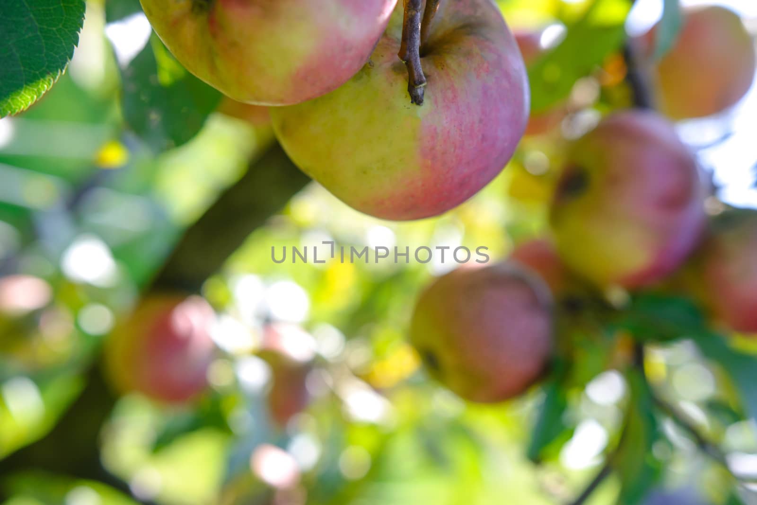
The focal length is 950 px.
What's the ripe apple at (628, 201)'s width? No need to be exact.
7 cm

how wide the green leaf at (163, 99) is? No need to be exact.
3 cm

Need the farther of the ripe apple at (628, 201) and the green leaf at (163, 99) from the camera.
the ripe apple

